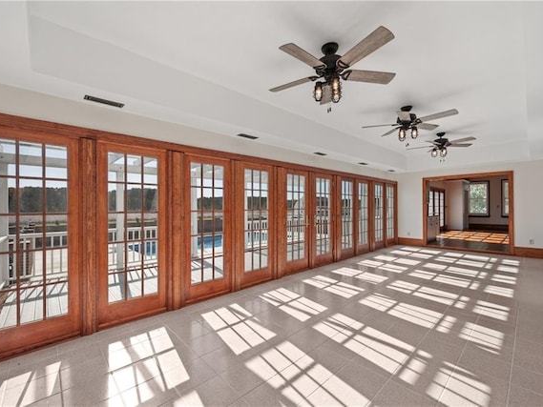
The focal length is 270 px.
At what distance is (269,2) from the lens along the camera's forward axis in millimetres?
2021

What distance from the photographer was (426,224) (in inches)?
339

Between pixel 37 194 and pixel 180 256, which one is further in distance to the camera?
pixel 180 256

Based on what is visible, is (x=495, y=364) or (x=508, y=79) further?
(x=508, y=79)

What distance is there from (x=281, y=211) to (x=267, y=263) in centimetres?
101

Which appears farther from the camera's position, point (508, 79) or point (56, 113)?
point (508, 79)

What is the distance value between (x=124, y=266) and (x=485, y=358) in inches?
151

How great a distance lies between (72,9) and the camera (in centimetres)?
201

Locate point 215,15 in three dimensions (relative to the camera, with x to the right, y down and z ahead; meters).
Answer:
(-0.46, -1.51, 2.14)

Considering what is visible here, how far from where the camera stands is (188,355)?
2.51 m

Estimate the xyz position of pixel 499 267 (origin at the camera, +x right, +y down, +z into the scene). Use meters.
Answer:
(4.89, 1.38, 5.98)

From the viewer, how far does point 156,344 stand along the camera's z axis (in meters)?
2.69

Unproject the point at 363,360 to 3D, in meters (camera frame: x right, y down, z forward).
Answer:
(0.82, 1.42, 2.46)

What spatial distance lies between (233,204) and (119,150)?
1.79 m

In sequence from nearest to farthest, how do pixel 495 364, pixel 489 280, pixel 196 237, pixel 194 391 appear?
1. pixel 194 391
2. pixel 495 364
3. pixel 196 237
4. pixel 489 280

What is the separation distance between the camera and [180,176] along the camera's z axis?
3595mm

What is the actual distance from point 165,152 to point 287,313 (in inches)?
104

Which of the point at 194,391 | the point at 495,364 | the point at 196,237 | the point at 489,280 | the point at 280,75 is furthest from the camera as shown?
the point at 489,280

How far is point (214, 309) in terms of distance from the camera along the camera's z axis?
360 centimetres

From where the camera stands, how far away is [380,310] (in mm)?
3590

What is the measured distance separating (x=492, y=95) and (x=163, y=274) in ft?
16.8

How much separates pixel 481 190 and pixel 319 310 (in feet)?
46.1

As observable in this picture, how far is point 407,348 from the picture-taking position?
2672 millimetres
